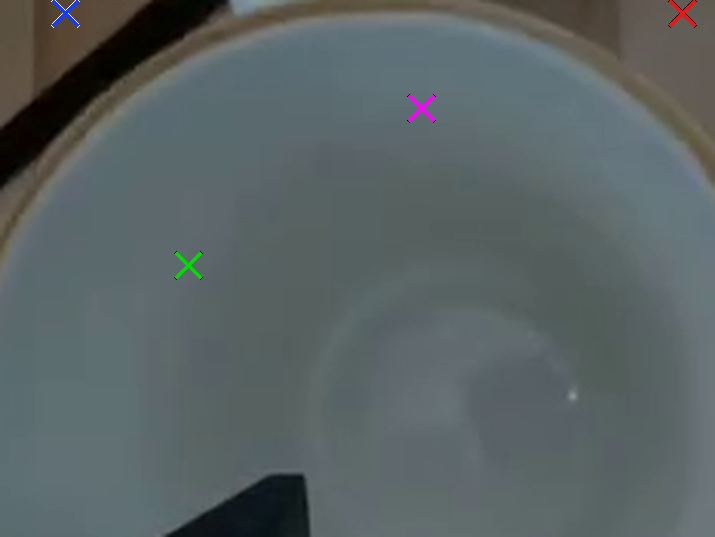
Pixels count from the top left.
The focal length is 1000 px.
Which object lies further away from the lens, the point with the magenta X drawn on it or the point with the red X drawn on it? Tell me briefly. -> Probably the point with the red X drawn on it.
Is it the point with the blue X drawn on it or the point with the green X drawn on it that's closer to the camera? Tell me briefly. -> The point with the green X drawn on it is closer to the camera.
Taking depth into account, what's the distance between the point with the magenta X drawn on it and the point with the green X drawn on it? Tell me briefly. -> ~3.5 cm
